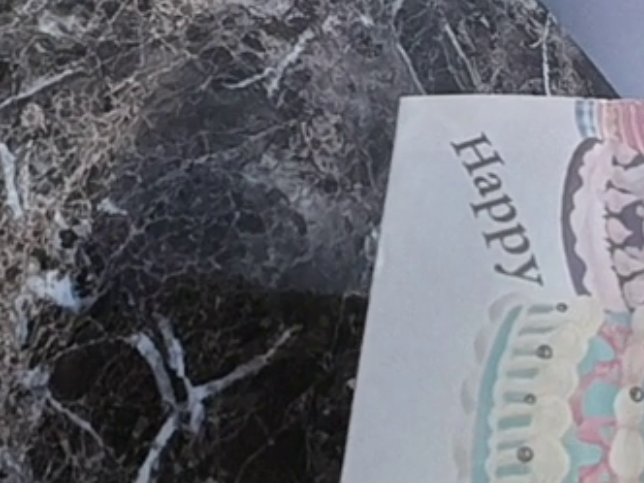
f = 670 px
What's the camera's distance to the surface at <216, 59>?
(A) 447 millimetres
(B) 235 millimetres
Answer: B
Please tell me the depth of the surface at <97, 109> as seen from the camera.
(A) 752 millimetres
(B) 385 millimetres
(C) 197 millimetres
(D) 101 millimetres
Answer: C
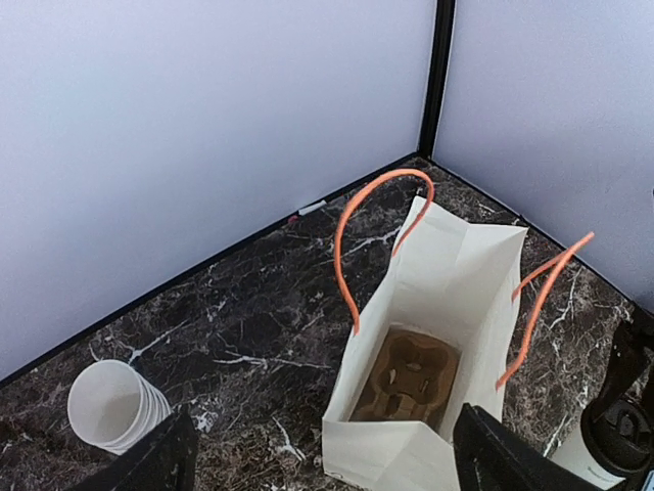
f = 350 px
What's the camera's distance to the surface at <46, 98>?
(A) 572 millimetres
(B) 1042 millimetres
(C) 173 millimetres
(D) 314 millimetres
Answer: D
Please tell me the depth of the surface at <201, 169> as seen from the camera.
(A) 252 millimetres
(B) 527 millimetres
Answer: B
